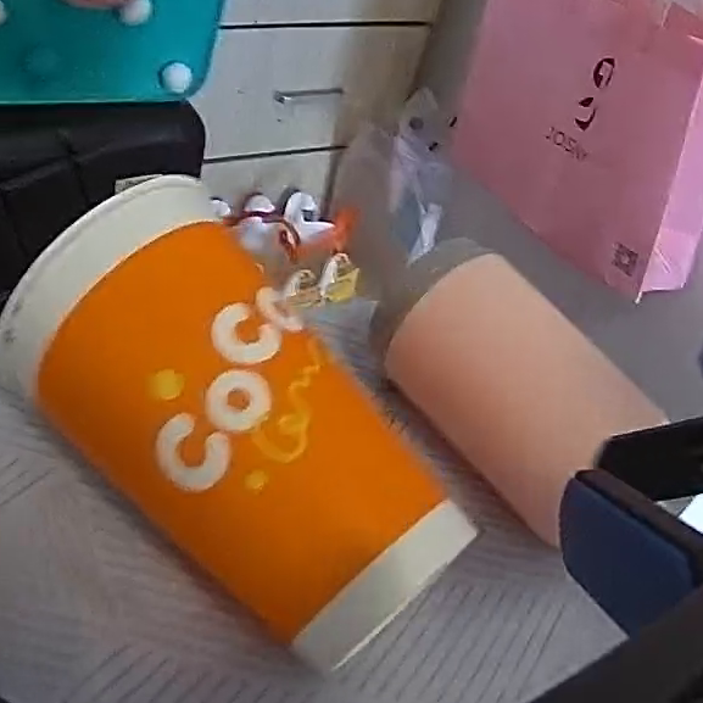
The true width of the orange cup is 69mm.
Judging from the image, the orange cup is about 137mm long.
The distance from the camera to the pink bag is 848mm.
